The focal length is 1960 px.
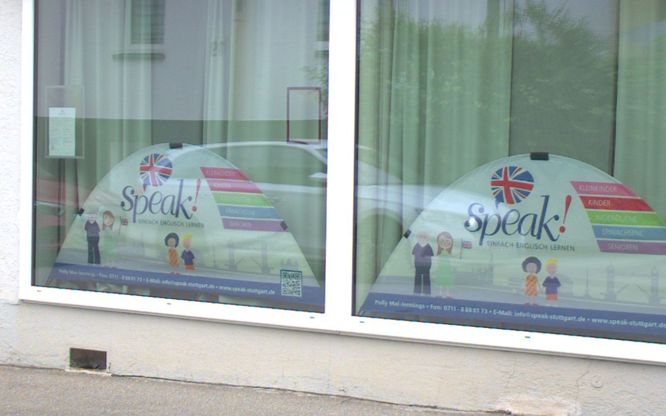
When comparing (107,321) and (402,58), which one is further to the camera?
(107,321)

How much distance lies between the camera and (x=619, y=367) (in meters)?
9.93

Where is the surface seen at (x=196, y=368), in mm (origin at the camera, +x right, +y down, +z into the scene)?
(-804, 938, 11539)

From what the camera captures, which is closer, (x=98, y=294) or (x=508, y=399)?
(x=508, y=399)

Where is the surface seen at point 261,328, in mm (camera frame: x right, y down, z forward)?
(-407, 687, 11209)

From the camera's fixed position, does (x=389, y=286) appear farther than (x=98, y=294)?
No

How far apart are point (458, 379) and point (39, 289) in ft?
9.93

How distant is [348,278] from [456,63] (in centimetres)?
133

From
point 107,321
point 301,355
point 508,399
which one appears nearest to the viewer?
point 508,399

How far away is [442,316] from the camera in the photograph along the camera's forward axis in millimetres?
10613

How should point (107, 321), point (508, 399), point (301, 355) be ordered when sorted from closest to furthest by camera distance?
1. point (508, 399)
2. point (301, 355)
3. point (107, 321)

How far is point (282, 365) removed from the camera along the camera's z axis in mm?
11221

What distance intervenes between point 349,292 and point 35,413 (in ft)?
6.31

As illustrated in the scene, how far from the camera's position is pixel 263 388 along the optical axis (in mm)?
11269

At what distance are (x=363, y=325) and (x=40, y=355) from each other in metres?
2.47

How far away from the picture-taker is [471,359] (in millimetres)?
10513

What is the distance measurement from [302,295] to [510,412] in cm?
153

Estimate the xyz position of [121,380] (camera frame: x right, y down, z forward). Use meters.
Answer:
(-1.28, 1.04, 11.85)

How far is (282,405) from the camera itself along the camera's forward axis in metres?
11.0

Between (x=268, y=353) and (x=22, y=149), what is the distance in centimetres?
221

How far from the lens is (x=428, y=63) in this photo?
1077 cm

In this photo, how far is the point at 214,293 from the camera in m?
11.6

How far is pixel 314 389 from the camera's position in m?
11.0
